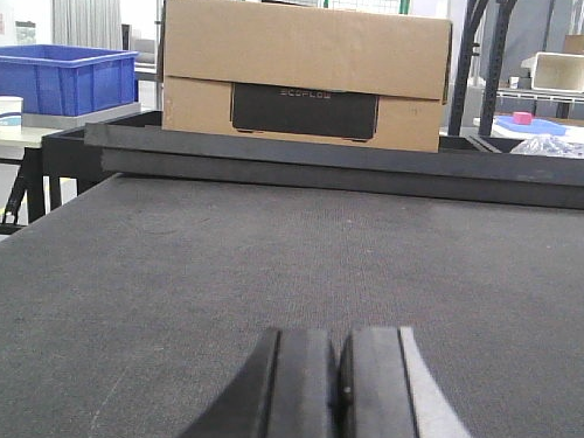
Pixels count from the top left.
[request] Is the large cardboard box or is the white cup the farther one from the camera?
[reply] The white cup
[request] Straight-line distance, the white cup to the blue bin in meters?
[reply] 0.13 m
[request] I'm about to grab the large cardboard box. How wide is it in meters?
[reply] 0.21 m
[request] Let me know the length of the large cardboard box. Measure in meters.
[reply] 0.45 m
